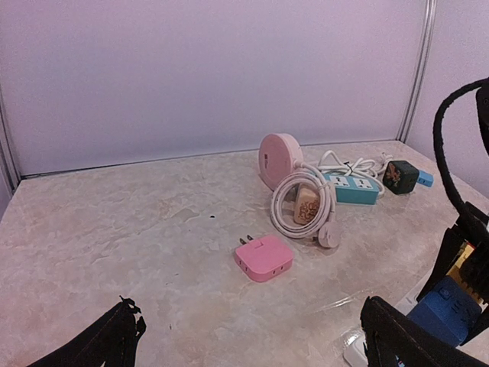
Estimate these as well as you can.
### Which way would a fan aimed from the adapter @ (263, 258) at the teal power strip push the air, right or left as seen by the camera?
right

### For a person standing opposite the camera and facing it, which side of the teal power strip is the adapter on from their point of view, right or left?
right

